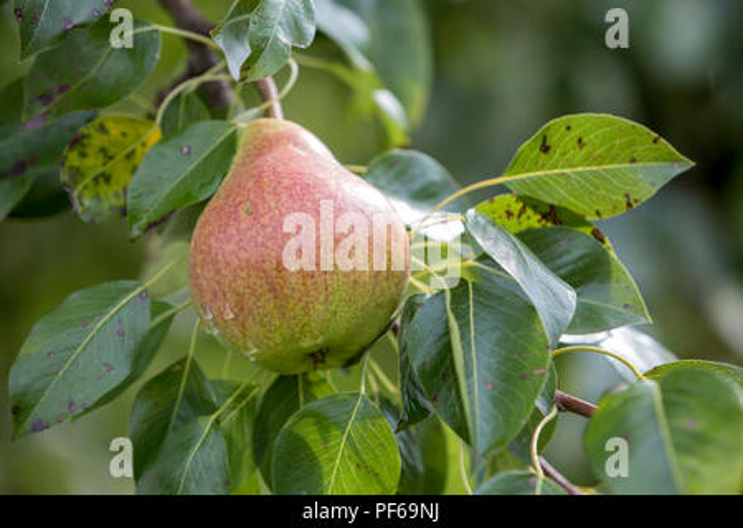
Does the width of the green leaf located at (593, 164) exceed 3 inches? Answer: No
For a 2 inches opening, is the ripe pear located at (296, 254) narrow enough? Answer: No
How wide is the yellowing leaf located at (106, 164), so I know how far to open the claw? Measure in inches. Just the number. Answer: 1
Can you tell me whether the yellowing leaf located at (106, 164) or the ripe pear located at (296, 254) is closer to the camera? Answer: ripe pear
Find the depth of the green leaf located at (593, 164). Measure in inches. Just the number. Answer: 18
